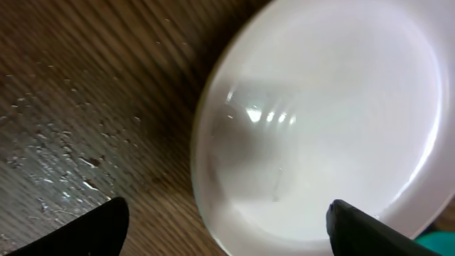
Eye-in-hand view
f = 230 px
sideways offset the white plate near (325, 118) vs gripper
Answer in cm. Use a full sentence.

Lining my fingers up with the white plate near (325, 118) takes a sideways move of 6.6 cm right.

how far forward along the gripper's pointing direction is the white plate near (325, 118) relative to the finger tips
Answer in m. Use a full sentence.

Moving straight along its axis, the tool tip reaches the level of the white plate near (325, 118) after 0.071 m.

